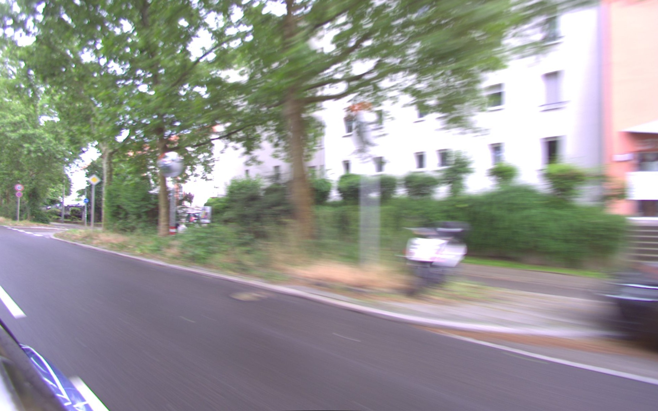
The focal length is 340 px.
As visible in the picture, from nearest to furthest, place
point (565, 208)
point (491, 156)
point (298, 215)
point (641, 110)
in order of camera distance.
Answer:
1. point (298, 215)
2. point (565, 208)
3. point (641, 110)
4. point (491, 156)

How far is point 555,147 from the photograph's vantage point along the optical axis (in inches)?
688

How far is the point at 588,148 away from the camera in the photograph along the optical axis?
1336 cm

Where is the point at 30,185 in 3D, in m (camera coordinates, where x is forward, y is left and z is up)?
(32.00, 27.47, 1.73)

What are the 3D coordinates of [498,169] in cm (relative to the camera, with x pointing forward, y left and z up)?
(1284, -657, 129)

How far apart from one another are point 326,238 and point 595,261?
751 cm

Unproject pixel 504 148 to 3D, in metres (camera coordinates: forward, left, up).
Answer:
(15.51, -8.19, 2.48)

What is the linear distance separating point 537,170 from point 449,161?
378cm

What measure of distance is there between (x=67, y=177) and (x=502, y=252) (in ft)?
134

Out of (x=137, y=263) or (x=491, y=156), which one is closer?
(x=137, y=263)

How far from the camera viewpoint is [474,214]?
38.0 ft

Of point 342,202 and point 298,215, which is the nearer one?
point 298,215

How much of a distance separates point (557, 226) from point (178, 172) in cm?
1147

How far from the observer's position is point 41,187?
35.1 metres

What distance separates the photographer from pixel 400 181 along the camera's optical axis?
48.2ft

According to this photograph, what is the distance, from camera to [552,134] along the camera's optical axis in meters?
14.1

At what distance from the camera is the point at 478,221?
37.5ft

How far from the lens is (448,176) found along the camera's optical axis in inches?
538

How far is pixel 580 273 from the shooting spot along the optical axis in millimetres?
9008

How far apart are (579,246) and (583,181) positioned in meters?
1.76

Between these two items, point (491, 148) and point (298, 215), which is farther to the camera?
point (491, 148)

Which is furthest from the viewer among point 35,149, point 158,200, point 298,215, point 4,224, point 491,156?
point 4,224

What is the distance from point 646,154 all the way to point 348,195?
36.0 feet
